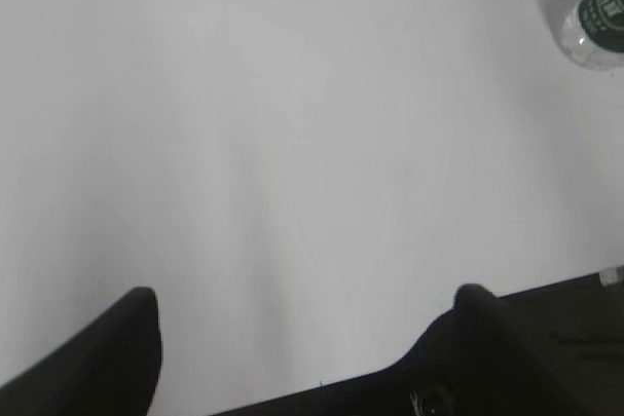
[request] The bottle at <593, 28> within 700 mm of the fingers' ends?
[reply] yes
